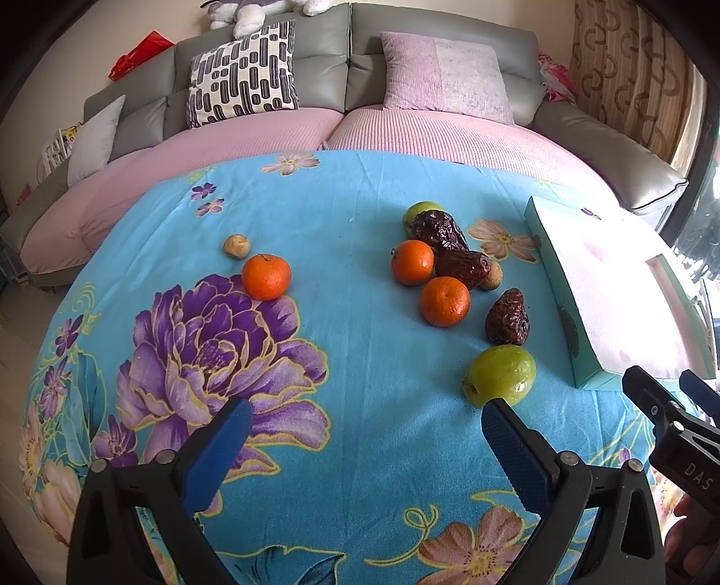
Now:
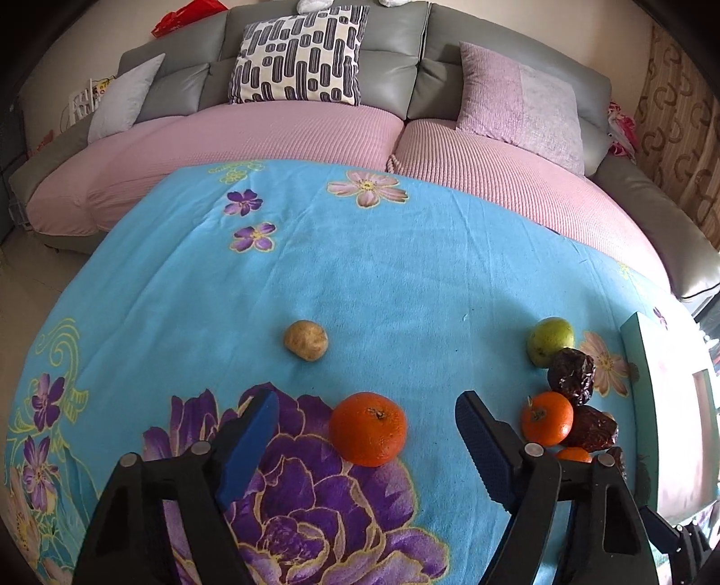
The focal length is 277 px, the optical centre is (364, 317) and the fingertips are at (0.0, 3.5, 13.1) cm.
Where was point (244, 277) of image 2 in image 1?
[203, 228]
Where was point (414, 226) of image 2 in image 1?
[321, 177]
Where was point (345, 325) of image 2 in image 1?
[264, 235]
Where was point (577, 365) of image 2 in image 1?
[428, 217]
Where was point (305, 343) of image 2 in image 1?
[233, 244]
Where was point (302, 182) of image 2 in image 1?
[244, 169]
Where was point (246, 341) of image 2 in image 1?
[203, 257]
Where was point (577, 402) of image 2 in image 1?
[441, 248]
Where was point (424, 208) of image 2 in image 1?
[331, 165]
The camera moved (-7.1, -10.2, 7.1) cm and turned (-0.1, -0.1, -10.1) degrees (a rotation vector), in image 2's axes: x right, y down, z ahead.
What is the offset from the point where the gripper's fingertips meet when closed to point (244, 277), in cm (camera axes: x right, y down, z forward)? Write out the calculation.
Same point in image 1: (203, 228)
Lens distortion: too large to triangulate
Estimated depth ≈ 19.1 cm
Right of the camera ≈ -9.0 cm
Down from the camera ≈ -3.0 cm
Offset = (right, down, depth) - fingertips = (-9.0, -3.0, 19.1) - (0.0, 3.5, 13.1) = (-9.0, -6.5, 6.0) cm
Would closing now pinch that exact spot? no
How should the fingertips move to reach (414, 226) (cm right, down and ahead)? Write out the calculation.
Same point in image 1: (321, 177)
Lens distortion: too large to triangulate
Estimated depth ≈ 25.3 cm
Right of the camera ≈ 4.8 cm
Down from the camera ≈ -8.8 cm
Offset = (right, down, depth) - fingertips = (4.8, -8.8, 25.3) - (0.0, 3.5, 13.1) = (4.8, -12.3, 12.2) cm
Would closing now pinch that exact spot? no
